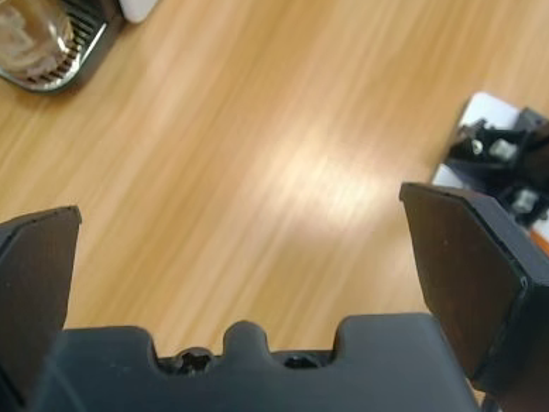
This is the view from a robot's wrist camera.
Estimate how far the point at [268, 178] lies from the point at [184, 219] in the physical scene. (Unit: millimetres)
76 millimetres
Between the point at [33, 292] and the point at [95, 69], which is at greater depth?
The point at [95, 69]
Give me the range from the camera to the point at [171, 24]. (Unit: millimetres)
358 millimetres
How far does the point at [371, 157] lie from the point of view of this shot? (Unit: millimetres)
359 millimetres
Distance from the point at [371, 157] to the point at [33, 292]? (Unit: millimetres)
306 millimetres
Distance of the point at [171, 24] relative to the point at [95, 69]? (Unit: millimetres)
75 millimetres
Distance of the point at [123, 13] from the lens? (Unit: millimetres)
332 millimetres
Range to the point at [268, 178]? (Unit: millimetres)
343 millimetres
